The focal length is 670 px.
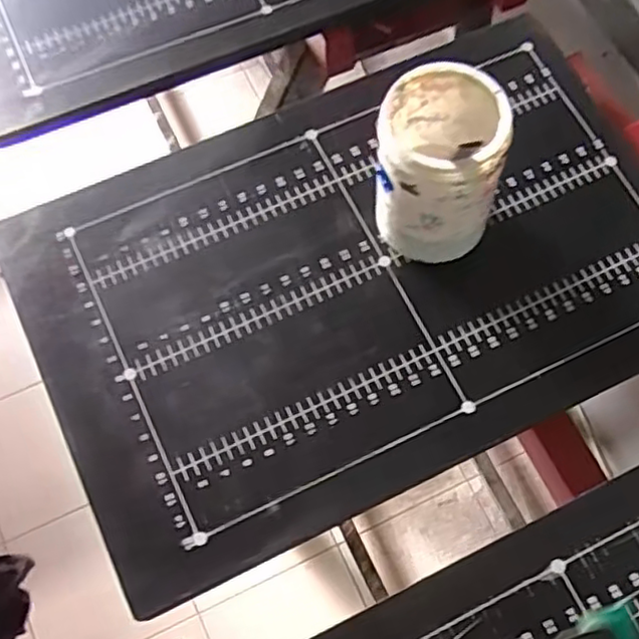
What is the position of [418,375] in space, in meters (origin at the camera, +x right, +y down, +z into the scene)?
(0.088, 0.051, 0.583)

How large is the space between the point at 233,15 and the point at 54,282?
14.10 inches

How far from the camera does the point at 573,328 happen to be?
23.38 inches

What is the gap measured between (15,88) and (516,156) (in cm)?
52.6

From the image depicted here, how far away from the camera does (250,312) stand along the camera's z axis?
2.029 ft

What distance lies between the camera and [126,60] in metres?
0.765

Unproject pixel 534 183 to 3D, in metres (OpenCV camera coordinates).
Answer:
(0.211, -0.131, 0.659)

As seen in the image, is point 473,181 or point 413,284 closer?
point 473,181

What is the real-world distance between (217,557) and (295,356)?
185mm

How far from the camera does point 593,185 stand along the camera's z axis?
65.7 cm

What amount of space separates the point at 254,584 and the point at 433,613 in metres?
0.956

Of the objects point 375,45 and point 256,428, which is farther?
point 375,45

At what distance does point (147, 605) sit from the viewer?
511 millimetres

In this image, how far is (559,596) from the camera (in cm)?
48.9

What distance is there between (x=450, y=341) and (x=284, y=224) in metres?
0.198

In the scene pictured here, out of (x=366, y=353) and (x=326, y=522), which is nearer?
(x=326, y=522)

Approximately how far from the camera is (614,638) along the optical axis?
1.448 feet

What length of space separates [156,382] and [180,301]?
7.9cm

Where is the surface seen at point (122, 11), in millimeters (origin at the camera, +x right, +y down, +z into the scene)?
(-210, -327, 796)

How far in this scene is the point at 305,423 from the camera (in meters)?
0.570

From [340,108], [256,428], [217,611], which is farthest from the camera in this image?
[217,611]

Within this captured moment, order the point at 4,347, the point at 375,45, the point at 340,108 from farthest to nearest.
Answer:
the point at 4,347
the point at 375,45
the point at 340,108

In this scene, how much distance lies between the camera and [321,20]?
0.765m
